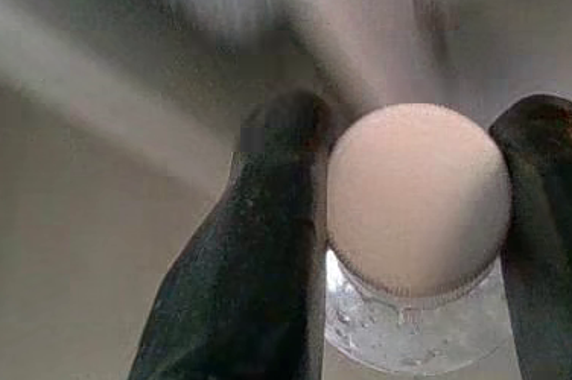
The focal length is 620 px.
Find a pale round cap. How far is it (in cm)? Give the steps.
Location: (417, 175)
Opposite edges: (418, 104), (418, 298)
Size in the image = 298 − 104 = 194 px
Physical size ≈ 2.8 cm
Distance = focal length × physical size ÷ size in the image = 620 × 2.8 ÷ 194 = 8.9 cm
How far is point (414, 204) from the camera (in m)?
0.086
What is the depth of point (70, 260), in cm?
83.5
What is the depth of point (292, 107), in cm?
9.2
